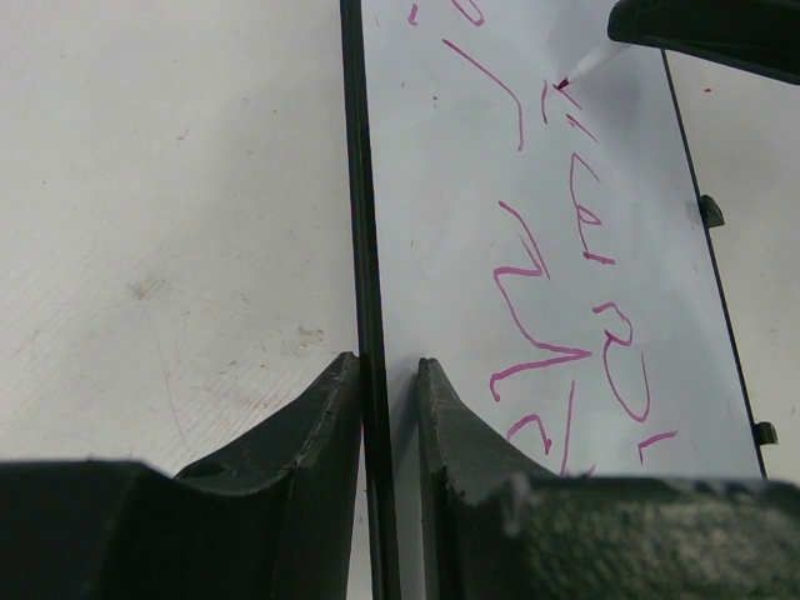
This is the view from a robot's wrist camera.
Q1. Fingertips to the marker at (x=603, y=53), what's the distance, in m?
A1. about 0.231 meters

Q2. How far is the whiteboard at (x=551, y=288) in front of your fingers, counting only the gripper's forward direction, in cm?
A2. about 5.5 centimeters

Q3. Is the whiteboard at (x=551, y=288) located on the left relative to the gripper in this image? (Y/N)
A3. N

